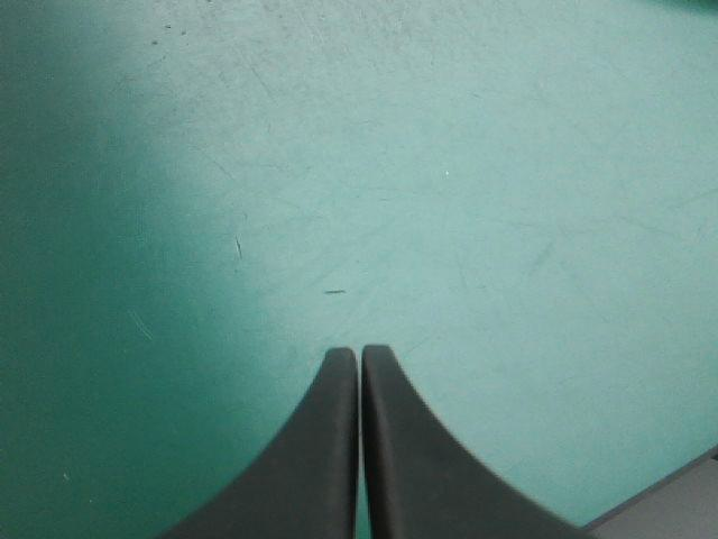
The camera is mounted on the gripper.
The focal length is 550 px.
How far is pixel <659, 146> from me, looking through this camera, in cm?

30.3

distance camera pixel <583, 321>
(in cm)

25.5

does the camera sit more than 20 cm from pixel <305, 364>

Yes.

